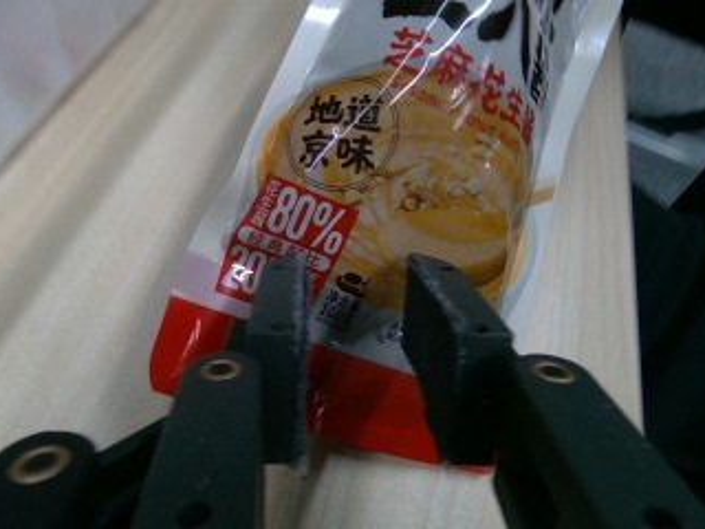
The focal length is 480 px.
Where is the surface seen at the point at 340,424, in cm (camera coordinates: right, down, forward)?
(-0.3, 3.8, 11.4)

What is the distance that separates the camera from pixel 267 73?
0.591 ft

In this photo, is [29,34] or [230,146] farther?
[230,146]

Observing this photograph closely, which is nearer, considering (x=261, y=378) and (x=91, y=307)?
(x=261, y=378)

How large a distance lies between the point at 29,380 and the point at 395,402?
3.49 inches

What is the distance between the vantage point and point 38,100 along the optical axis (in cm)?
13.5

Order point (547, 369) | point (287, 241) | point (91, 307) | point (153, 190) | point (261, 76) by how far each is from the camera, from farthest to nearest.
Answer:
point (261, 76)
point (153, 190)
point (91, 307)
point (287, 241)
point (547, 369)

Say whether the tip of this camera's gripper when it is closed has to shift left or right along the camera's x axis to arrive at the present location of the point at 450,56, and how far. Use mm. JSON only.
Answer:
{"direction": "right", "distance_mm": 21}

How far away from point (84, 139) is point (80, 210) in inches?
1.08

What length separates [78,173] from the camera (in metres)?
0.140

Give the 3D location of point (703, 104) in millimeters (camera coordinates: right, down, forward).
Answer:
(994, -455, 1433)

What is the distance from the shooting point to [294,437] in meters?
0.075

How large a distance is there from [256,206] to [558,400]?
67 mm

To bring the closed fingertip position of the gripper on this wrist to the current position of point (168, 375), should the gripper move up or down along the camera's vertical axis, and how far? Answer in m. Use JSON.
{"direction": "down", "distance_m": 0.018}

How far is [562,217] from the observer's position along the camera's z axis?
18.0 cm

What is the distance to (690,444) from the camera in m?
0.223

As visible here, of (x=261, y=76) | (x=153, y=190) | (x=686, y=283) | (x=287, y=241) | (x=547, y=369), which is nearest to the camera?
(x=547, y=369)

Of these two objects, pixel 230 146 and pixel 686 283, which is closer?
pixel 230 146

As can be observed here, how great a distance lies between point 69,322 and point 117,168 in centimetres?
5.2

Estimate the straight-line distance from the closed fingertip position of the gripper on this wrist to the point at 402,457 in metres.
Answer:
0.044

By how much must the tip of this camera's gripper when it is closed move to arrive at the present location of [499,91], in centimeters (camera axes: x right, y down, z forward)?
(3.7, -5.1, 1.4)

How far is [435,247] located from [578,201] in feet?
0.346

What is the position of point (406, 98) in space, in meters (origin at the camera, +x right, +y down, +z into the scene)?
(0.011, -0.036, 0.103)

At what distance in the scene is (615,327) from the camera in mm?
162

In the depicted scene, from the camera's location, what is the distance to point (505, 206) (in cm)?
11.2

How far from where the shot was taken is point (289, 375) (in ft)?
0.241

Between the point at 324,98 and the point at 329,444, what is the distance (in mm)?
84
